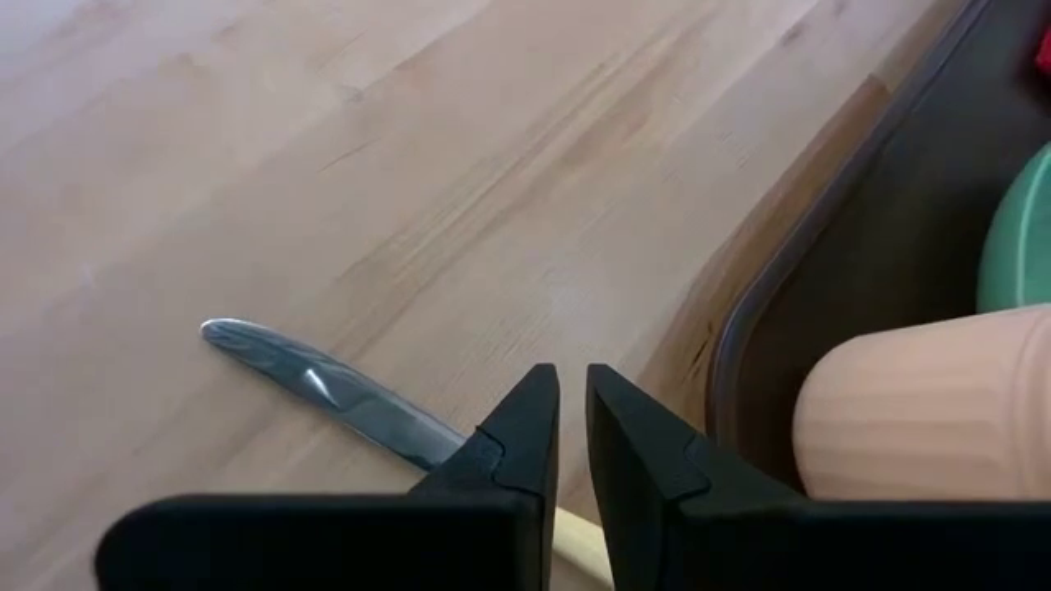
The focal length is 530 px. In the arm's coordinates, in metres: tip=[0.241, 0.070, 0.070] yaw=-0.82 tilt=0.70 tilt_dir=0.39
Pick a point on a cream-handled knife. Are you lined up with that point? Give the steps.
Cream-handled knife: pixel (330, 381)
Where the gripper would land if it went straight down: (499, 421)
Offset right in the image ~ -0.054 m
Offset up in the image ~ 0.011 m
Image right, in the arm's axes = (cos(yaw), sin(yaw)) = (cos(-0.82), sin(-0.82)) = (0.682, -0.731)
Image up, in the arm's axes = (-sin(yaw), cos(yaw)) = (0.731, 0.682)
Move = offset right * image right + offset up * image up = -0.054 * (0.682, -0.731) + 0.011 * (0.731, 0.682) = (-0.029, 0.047) m
New position = tip + move = (0.241, 0.070) + (-0.029, 0.047) = (0.212, 0.117) m
Length of the move = sqrt((-0.029)**2 + 0.047**2) = 0.055 m
Lined up (within 0.02 m)? 0.055 >= 0.02, so no
